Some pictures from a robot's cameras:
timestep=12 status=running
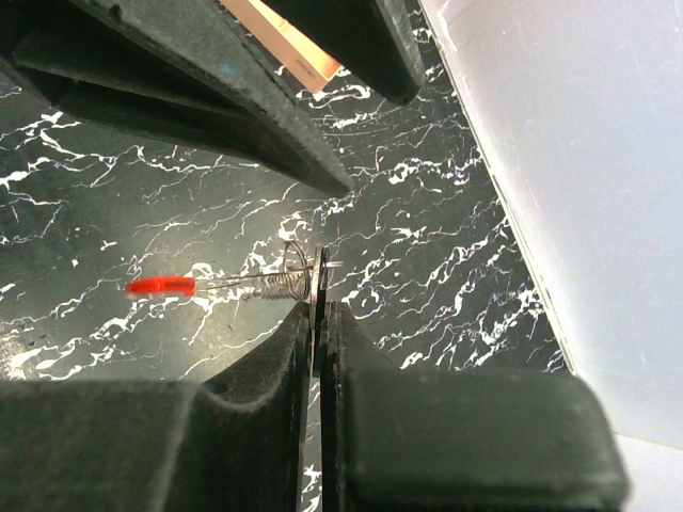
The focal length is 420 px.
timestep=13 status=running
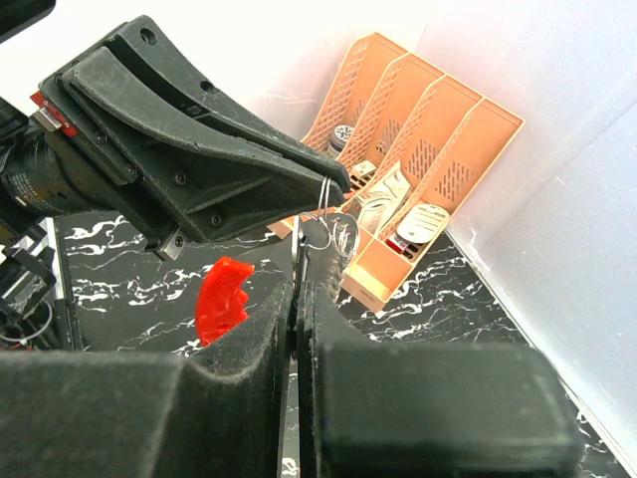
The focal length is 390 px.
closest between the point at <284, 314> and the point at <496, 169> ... the point at <284, 314>
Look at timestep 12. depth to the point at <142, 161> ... 45.5cm
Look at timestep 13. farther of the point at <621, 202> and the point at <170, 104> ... the point at <621, 202>
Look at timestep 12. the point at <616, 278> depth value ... 65.7cm
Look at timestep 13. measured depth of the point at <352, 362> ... 3.7cm
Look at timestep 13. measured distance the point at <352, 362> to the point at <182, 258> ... 66.0cm
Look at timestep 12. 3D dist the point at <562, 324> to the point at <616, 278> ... 13.5cm
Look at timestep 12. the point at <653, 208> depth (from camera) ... 57.5cm
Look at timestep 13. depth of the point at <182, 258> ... 65.5cm
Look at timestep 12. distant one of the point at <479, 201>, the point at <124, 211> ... the point at <479, 201>
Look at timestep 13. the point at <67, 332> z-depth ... 53.5cm
